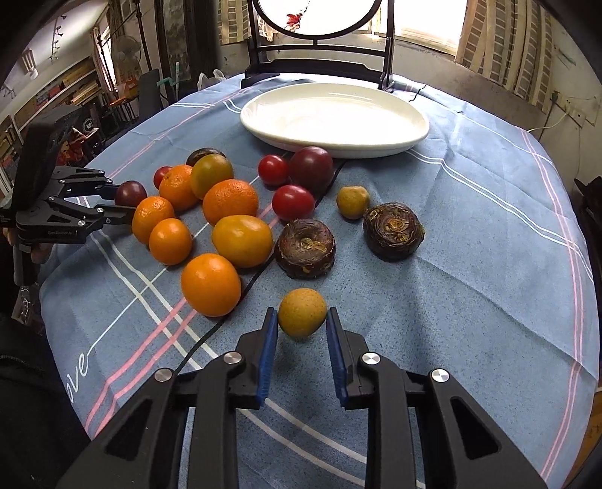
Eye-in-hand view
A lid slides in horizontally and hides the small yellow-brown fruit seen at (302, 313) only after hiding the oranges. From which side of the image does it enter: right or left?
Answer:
left
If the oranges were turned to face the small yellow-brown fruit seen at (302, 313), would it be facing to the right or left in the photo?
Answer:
right
